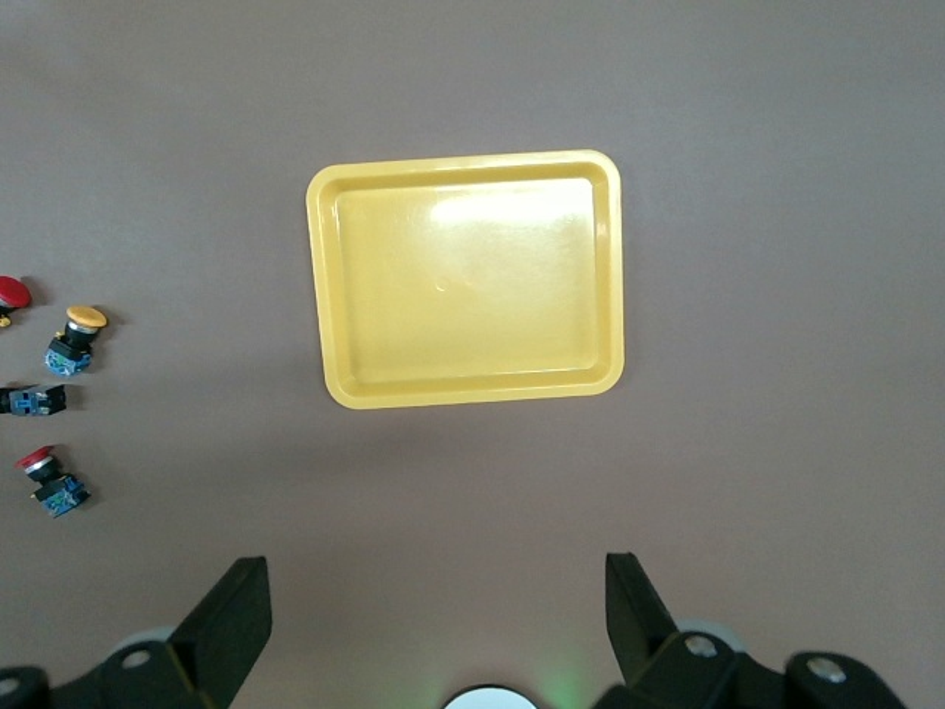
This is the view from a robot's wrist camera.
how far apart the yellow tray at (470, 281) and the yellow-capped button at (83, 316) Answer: It's about 42.9cm.
